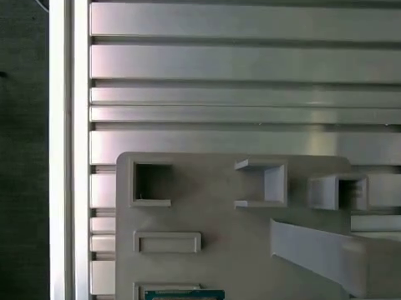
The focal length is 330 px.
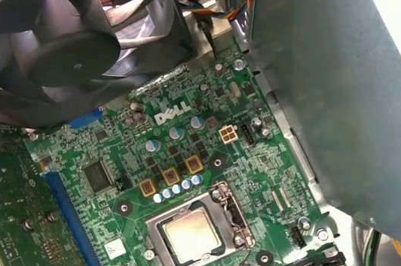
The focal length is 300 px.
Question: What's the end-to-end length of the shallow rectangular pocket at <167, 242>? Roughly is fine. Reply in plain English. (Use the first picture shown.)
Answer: At full length, the shallow rectangular pocket at <167, 242> measures close to 6 cm.

